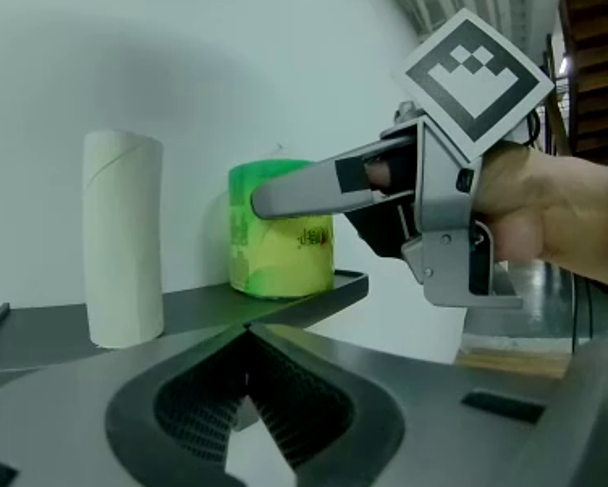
the surface at (270,343) z-depth ... 9 centimetres
the surface at (244,301) observed depth ... 18 centimetres
the surface at (358,292) to the surface at (424,104) straight line ... 16 centimetres
the surface at (358,292) z-depth ... 23 centimetres
depth reading for the surface at (451,188) ... 12 centimetres
